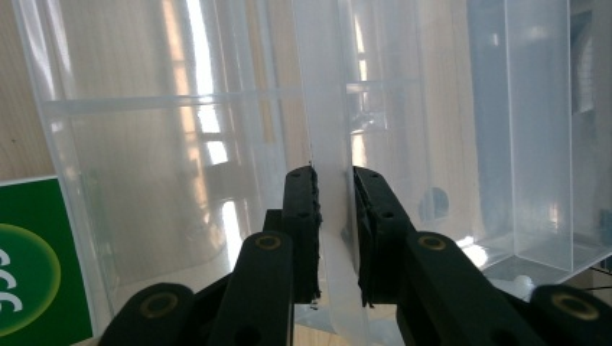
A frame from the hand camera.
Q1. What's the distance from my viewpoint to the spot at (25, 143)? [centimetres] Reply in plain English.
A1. From the viewpoint of this photo, the spot at (25, 143) is 20.8 centimetres away.

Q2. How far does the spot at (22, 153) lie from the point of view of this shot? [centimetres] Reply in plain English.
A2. The depth of the spot at (22, 153) is 20.8 centimetres.

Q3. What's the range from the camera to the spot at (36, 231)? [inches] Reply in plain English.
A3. In this image, the depth of the spot at (36, 231) is roughly 5.9 inches.

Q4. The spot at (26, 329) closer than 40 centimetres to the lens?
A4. yes

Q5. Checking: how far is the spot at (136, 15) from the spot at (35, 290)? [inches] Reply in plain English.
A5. In the real scene, the spot at (136, 15) and the spot at (35, 290) are separated by 7.2 inches, point to point.

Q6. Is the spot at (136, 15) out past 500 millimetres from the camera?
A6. no

